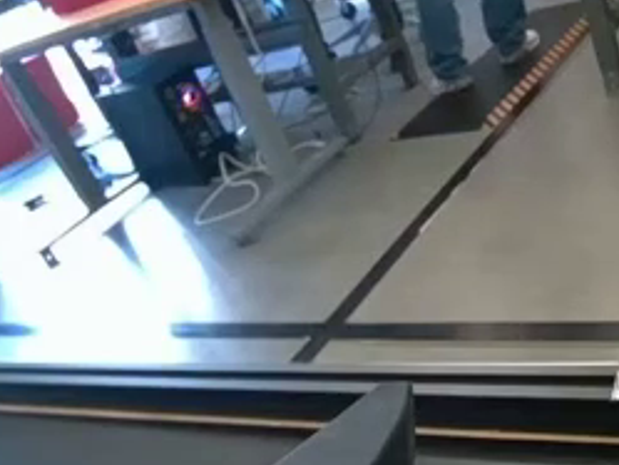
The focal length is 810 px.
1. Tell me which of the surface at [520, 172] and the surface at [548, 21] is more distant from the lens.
surface at [548, 21]
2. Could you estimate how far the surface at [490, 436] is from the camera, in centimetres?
32
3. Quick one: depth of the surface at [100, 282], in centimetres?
336
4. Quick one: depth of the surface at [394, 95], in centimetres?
394
